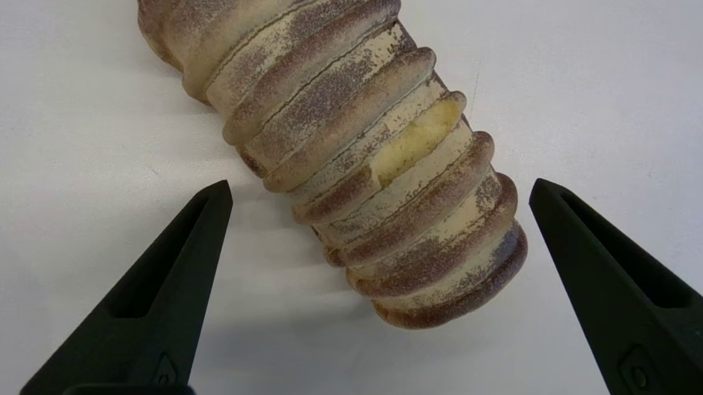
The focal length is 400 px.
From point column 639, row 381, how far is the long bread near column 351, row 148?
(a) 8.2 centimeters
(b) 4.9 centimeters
a
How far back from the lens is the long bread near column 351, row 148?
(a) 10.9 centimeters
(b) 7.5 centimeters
a
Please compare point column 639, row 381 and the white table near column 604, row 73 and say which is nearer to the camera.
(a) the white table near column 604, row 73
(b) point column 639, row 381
b
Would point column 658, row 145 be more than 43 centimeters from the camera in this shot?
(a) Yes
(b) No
b
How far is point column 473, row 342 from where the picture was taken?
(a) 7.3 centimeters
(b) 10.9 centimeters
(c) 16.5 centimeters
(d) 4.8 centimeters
c
